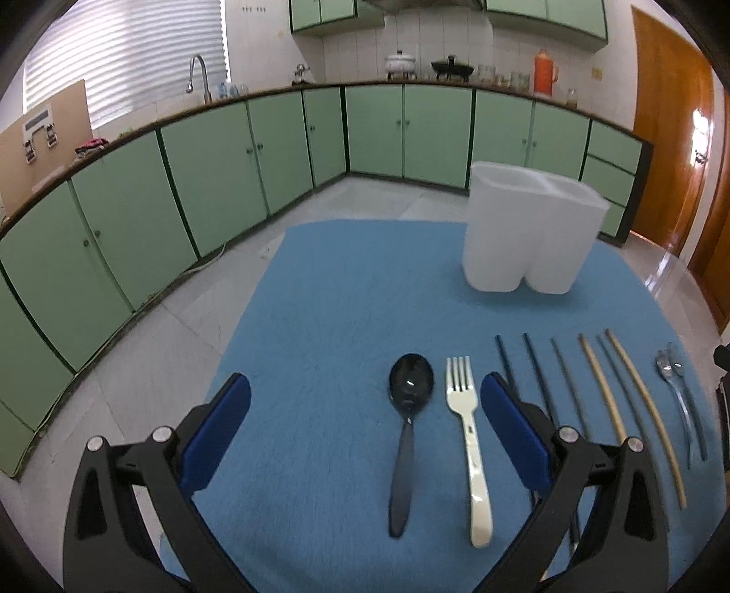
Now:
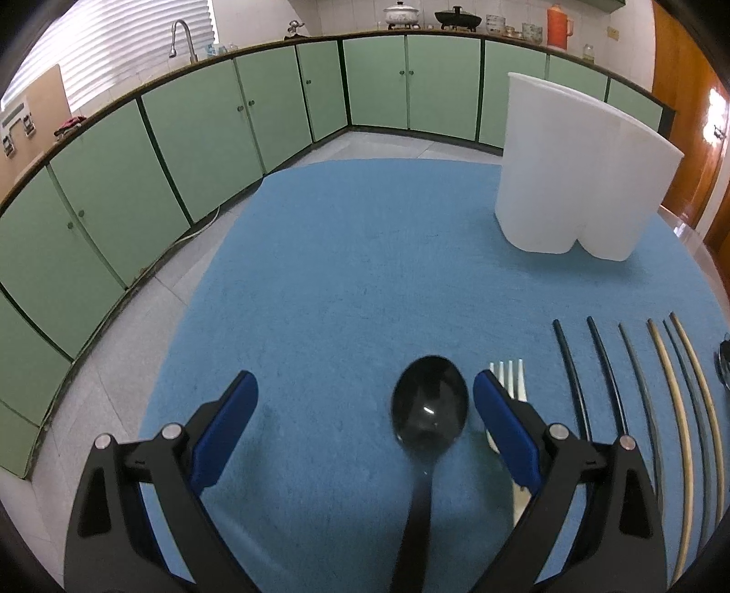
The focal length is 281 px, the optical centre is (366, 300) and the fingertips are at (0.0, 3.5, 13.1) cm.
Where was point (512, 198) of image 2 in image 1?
[472, 254]
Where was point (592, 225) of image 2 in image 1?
[534, 270]
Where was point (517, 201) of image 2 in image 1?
[476, 256]
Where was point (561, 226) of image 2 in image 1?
[510, 273]
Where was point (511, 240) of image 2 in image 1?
[471, 283]
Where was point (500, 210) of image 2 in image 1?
[465, 261]
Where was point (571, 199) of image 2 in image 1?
[514, 253]
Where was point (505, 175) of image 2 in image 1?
[469, 237]
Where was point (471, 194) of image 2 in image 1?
[445, 249]
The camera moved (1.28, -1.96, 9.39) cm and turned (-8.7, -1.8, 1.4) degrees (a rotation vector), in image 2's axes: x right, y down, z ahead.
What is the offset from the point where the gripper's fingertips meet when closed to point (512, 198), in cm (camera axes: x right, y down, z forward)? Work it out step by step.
Match in image 1: (472, 254)
Lens distortion: too large to triangulate
Depth by eye: about 17.5 cm
Right of the camera: about 10.6 cm
Down from the camera: about -7.4 cm
From the fingertips = (right, down, depth) - fingertips = (10.6, -7.4, 17.5) - (0.0, 3.5, 13.1) = (10.6, -10.9, 4.4) cm
Would closing now pinch that exact spot? no
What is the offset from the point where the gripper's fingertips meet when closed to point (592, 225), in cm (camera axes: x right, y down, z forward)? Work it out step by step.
Match in image 1: (534, 270)
Lens distortion: too large to triangulate
Depth by eye: about 16.9 cm
Right of the camera: about 18.6 cm
Down from the camera: about -6.2 cm
From the fingertips = (right, down, depth) - fingertips = (18.6, -6.2, 16.9) - (0.0, 3.5, 13.1) = (18.6, -9.7, 3.8) cm
Would closing now pinch that exact spot? no
